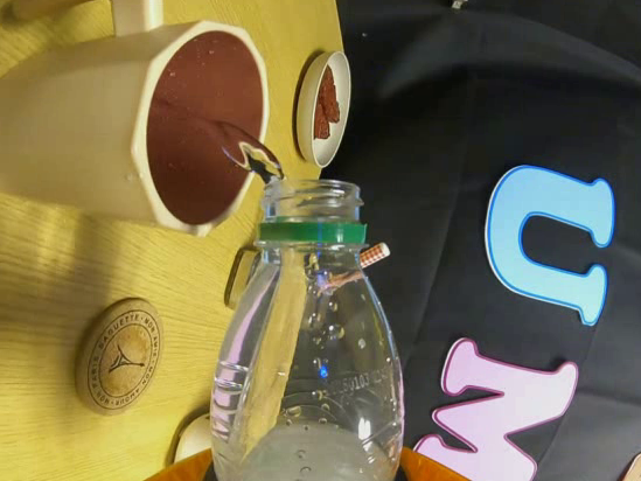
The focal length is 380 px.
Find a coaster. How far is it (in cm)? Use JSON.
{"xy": [118, 355], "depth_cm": 24.9}
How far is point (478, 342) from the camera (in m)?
0.627
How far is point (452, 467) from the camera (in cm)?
60.7
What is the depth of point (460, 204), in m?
0.664
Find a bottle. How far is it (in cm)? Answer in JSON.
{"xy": [305, 403], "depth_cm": 9.6}
